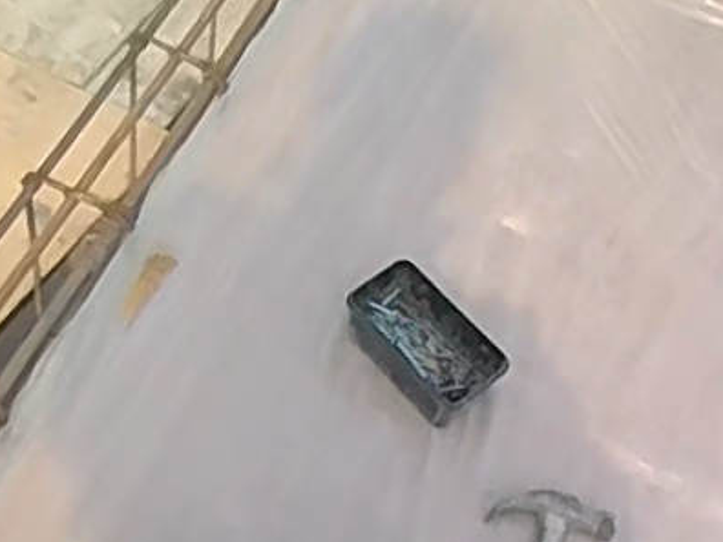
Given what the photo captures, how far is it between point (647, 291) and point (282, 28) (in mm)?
478

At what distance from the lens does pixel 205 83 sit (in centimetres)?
113.9

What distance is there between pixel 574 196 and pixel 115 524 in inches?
21.88

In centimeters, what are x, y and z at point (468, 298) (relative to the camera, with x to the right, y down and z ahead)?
(10.2, 2.6, 104.5)

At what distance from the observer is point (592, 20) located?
1.248 metres

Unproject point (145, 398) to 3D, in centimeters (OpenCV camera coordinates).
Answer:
(-18.8, 11.1, 93.4)

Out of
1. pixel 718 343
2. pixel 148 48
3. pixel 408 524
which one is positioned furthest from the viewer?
pixel 148 48

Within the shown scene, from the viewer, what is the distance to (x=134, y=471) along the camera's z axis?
2.966 feet

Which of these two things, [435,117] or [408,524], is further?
[435,117]

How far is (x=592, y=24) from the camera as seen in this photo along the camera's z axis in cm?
124.3

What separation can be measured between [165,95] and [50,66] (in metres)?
0.578

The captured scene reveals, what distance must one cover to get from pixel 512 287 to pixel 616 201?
0.506 ft

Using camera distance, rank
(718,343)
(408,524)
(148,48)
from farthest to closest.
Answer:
(148,48)
(718,343)
(408,524)

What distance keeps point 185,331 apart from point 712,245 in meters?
0.531

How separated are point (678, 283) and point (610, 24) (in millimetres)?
344

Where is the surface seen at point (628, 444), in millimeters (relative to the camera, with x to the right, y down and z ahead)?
(238, 154, 974)

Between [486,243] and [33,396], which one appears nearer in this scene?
[33,396]

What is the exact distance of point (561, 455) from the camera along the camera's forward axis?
96.3 centimetres

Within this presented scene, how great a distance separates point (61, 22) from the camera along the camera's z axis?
166.2 centimetres

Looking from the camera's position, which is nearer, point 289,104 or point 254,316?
point 254,316

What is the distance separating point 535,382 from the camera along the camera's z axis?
100.6 cm

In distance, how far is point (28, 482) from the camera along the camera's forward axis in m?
0.884

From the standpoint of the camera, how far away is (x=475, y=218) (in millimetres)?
1088
